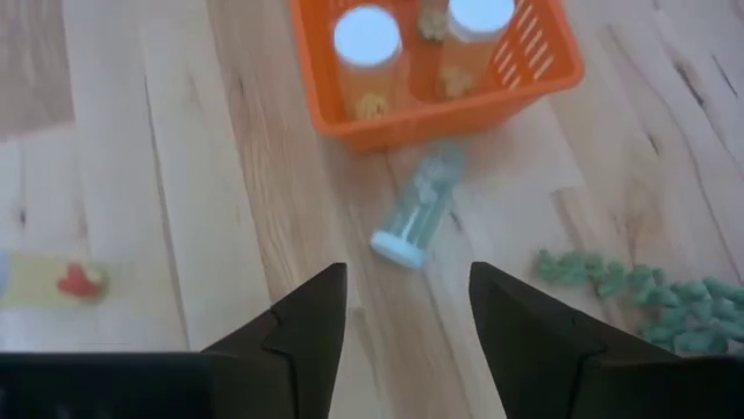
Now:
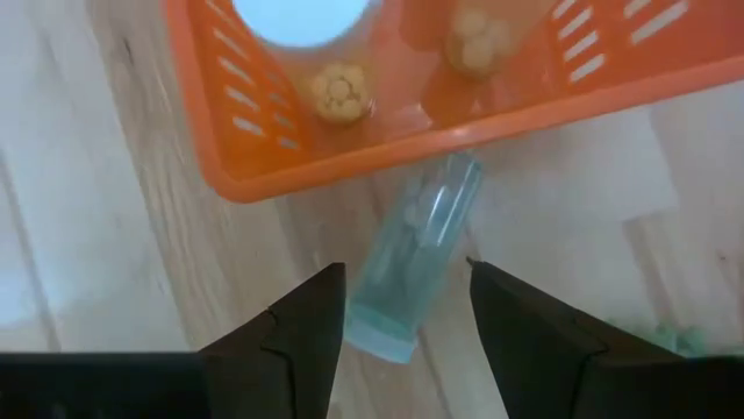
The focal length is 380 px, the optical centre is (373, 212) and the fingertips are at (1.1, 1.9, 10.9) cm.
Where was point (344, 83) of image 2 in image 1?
[375, 105]
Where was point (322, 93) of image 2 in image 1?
[361, 109]
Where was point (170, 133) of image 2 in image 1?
[263, 132]
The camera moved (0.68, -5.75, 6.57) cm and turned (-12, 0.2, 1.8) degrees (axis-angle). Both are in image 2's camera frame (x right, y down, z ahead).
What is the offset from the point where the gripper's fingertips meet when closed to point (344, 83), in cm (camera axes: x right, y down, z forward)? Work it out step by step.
In image 1: (375, 105)
Lens distortion: small
With the camera's turn undone = (375, 105) rotated by (12, -0.2, -1.8) degrees = (369, 12)
Parallax in y = 12 - 83 = -71 px
Pixels from centre = 12 - 212 = -200 px
Depth = (focal length · move down - pixels from centre · move ahead) / parallax = (380 · (-5.75) - (-200) · 6.57) / (-71) = (-2185 - (-1314)) / (-71) = -871 / (-71) = 12.3 cm
Right of the camera = (x - centre x) · depth / focal length = (344 - 373) · 12.3 / 380 = -0.9 cm
Down from the camera = (y - centre y) · depth / focal length = (83 - 212) · 12.3 / 380 = -4.2 cm
From the fingertips = (right, down, depth) - fingertips = (-0.9, -4.2, 12.3) - (1.1, 1.9, 10.9) = (-2.0, -6.1, 1.4) cm
Between the fingers? no
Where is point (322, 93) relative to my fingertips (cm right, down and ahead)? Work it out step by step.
In image 1: (361, 109)
Lens distortion: small
With the camera's turn undone = (361, 109) rotated by (12, -0.2, -1.8) degrees = (354, 17)
Parallax in y = 17 - 93 = -76 px
Pixels from centre = 17 - 212 = -195 px
Depth = (focal length · move down - pixels from centre · move ahead) / parallax = (380 · (-5.75) - (-195) · 6.57) / (-76) = (-2185 - (-1281.15)) / (-76) = -903.85 / (-76) = 11.9 cm
Right of the camera = (x - centre x) · depth / focal length = (322 - 373) · 11.9 / 380 = -1.6 cm
Down from the camera = (y - centre y) · depth / focal length = (93 - 212) · 11.9 / 380 = -3.7 cm
From the fingertips = (right, down, depth) - fingertips = (-1.6, -3.7, 11.9) - (1.1, 1.9, 10.9) = (-2.7, -5.6, 1.0) cm
Between the fingers? no
